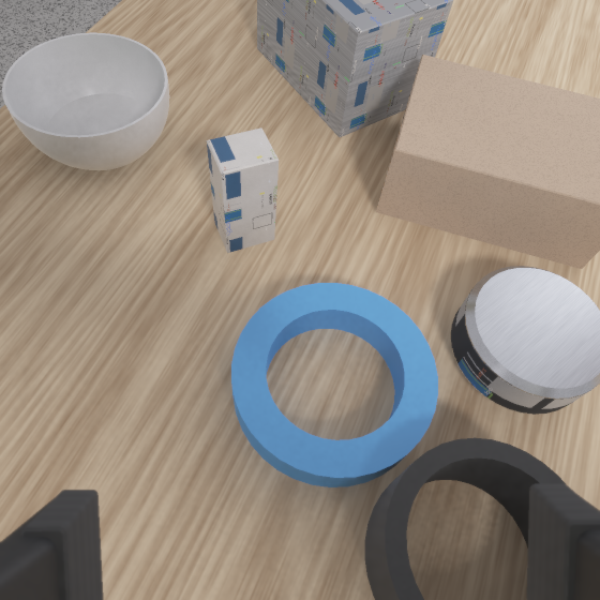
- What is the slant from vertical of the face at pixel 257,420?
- 90°
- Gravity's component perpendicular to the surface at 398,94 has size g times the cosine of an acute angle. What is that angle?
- 90°
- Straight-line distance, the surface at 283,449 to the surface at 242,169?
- 15 centimetres
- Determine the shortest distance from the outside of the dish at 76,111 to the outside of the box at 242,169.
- 7 centimetres
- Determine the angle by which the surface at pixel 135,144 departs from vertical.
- 11°
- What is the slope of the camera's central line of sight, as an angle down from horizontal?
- 59°
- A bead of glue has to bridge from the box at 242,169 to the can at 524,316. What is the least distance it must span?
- 13 centimetres
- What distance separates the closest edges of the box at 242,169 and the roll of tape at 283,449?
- 5 centimetres
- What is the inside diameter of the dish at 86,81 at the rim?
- 10 centimetres
